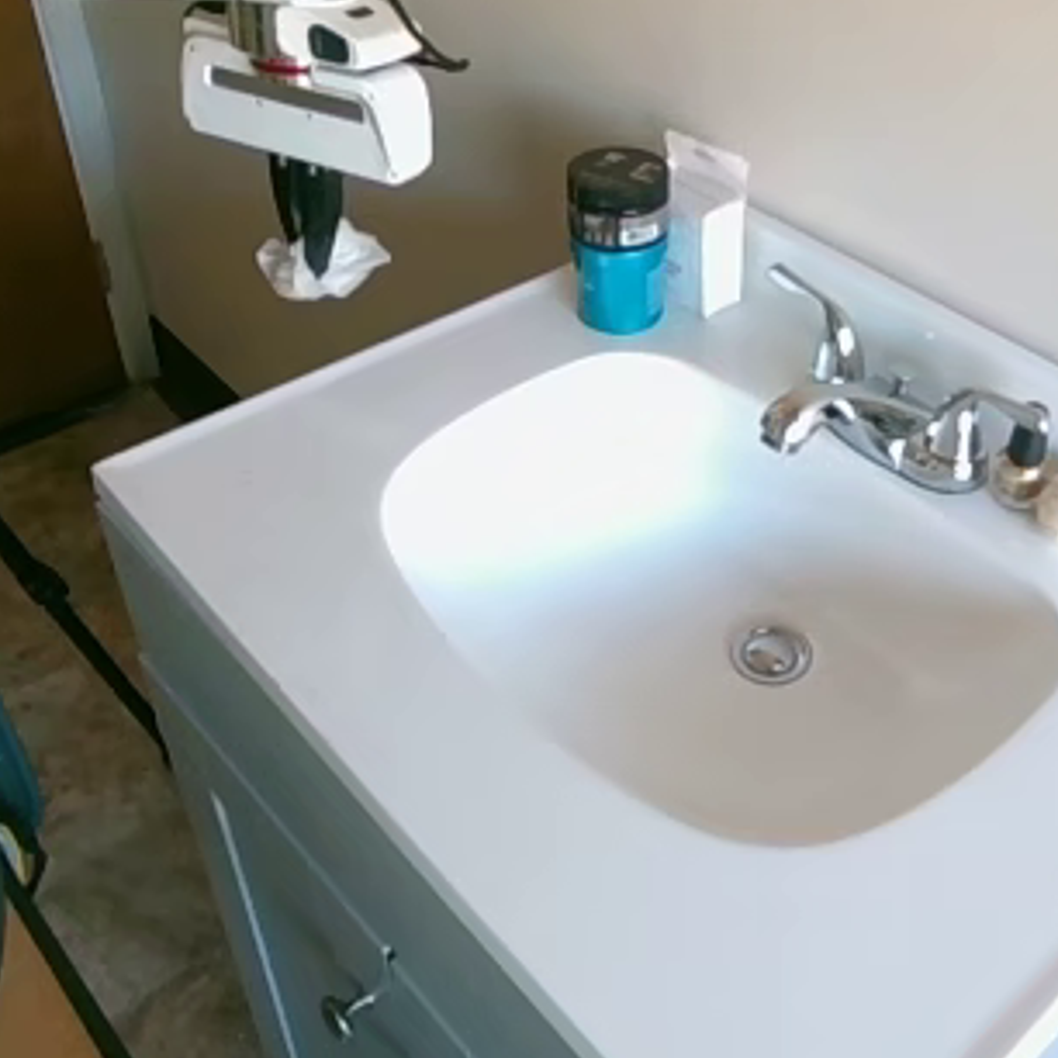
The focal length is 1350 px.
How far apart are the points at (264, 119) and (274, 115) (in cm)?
1.1
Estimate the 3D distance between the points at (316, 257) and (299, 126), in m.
0.10
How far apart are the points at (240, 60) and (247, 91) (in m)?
0.02
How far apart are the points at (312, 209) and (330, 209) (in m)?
0.01
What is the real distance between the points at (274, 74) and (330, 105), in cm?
4.1
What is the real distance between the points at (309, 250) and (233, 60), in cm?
14.1
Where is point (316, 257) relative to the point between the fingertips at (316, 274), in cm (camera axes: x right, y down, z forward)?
0.6, -1.1, -2.0
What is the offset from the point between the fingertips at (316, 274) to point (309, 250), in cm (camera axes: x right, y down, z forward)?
0.2, -1.6, -2.3
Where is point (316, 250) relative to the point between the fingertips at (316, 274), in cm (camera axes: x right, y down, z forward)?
0.7, -1.6, -2.4
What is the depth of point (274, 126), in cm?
93.9
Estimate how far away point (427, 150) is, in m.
0.92
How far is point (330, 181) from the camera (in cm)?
95.6
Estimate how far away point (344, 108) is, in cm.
90.4
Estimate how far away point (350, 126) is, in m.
0.90
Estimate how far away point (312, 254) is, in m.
0.98
